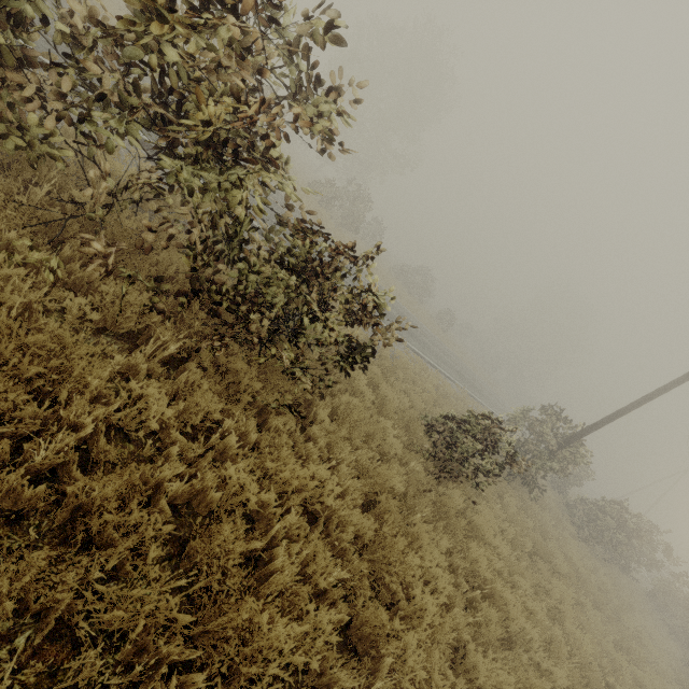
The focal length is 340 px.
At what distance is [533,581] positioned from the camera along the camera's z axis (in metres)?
7.97

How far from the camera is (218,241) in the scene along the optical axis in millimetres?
4773

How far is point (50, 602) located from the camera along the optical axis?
6.51 feet

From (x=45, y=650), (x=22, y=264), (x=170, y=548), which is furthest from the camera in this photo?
(x=22, y=264)

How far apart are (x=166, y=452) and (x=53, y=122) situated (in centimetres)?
323

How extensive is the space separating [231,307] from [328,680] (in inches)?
145

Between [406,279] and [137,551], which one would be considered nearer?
[137,551]

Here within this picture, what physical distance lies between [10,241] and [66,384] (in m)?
1.77

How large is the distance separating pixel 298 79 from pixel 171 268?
276 cm

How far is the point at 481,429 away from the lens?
24.8 feet

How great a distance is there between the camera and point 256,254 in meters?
4.21

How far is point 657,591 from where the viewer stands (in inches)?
762

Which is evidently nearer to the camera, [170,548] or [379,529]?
[170,548]

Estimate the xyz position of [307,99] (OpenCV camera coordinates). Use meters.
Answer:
(-0.45, -2.98, 4.20)

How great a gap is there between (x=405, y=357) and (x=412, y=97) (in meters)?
31.8

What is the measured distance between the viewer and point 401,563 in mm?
4609

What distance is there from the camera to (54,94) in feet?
10.3

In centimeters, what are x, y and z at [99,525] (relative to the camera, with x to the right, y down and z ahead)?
(-176, 130, 247)

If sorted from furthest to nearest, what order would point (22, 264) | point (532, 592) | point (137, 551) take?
point (532, 592)
point (22, 264)
point (137, 551)

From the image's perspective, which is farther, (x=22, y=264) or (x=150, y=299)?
(x=150, y=299)

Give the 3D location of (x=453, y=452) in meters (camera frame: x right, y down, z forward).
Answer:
(2.54, 2.52, 8.02)
